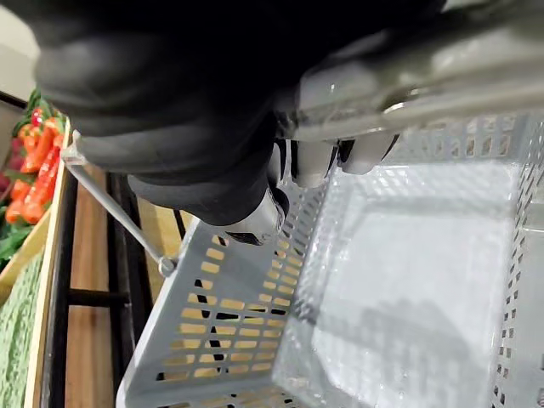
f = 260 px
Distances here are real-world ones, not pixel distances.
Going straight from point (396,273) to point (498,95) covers 280 mm.
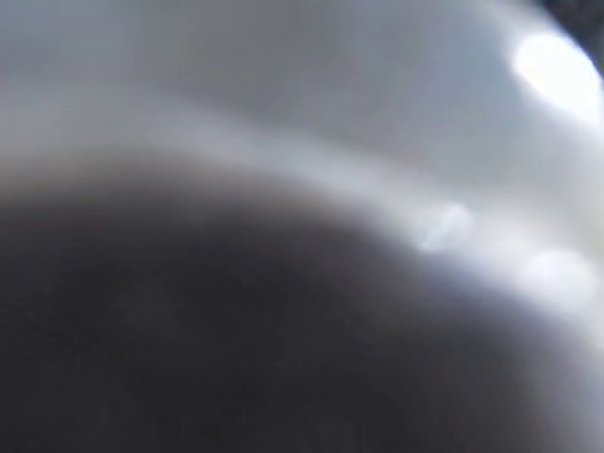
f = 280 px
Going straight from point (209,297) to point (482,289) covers 88 mm.
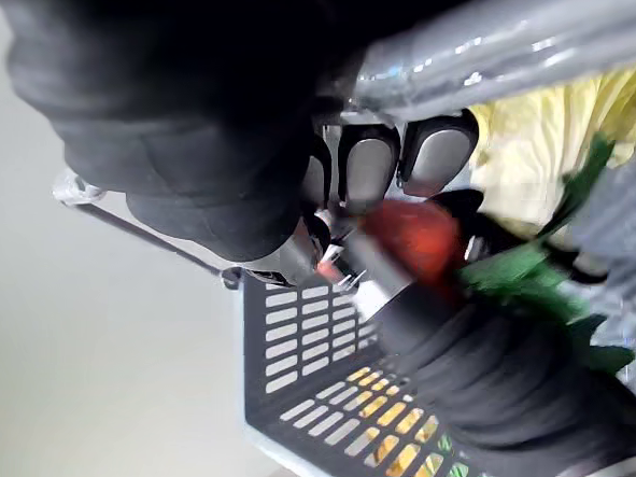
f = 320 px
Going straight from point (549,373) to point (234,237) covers 168 mm.
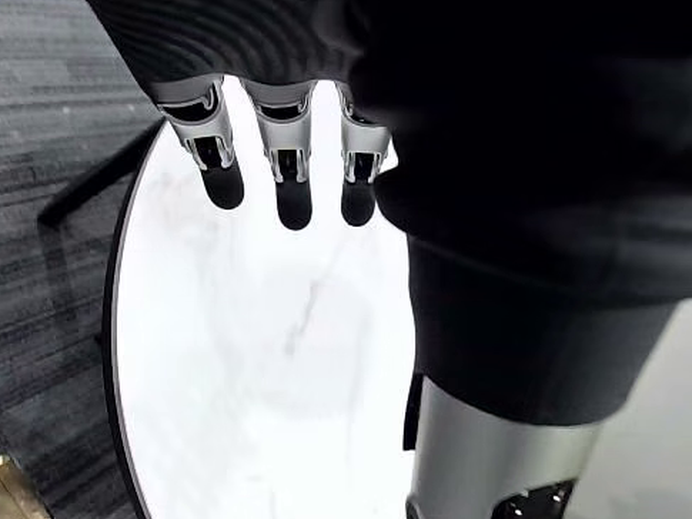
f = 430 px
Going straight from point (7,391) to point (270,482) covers 477 mm.
